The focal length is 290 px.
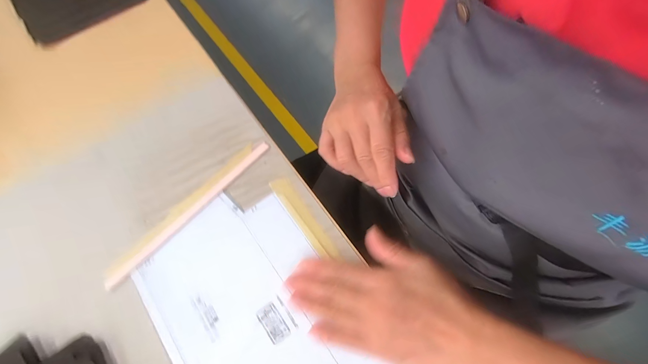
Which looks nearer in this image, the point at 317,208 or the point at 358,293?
the point at 358,293

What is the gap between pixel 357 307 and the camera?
26.0 cm

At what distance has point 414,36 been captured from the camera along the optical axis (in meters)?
0.282

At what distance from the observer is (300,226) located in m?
0.312

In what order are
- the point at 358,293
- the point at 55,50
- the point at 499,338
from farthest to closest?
the point at 55,50
the point at 358,293
the point at 499,338

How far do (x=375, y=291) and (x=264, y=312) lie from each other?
0.111m

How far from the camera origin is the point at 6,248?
304 mm

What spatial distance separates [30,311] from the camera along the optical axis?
28.5cm

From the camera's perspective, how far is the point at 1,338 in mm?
273

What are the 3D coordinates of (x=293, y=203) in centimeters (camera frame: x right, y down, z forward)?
(-3.4, 2.3, 32.0)

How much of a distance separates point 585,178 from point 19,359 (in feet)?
1.545

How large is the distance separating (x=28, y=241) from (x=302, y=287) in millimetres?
297

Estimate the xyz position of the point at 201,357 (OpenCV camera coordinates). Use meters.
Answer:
(-0.114, 0.163, 0.267)

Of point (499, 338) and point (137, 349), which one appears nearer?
point (499, 338)

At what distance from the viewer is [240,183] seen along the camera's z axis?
32.7cm

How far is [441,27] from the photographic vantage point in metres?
0.219

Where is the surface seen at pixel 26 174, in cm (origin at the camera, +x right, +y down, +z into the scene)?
(-35.3, -0.8, 34.3)

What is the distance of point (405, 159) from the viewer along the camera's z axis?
282 millimetres

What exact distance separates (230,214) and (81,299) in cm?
16.5

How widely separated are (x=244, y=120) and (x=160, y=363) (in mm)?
268

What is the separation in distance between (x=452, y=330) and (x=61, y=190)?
0.425 metres

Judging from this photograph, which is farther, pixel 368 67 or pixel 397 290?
pixel 368 67

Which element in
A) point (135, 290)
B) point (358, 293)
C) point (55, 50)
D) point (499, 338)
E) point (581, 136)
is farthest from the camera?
point (55, 50)
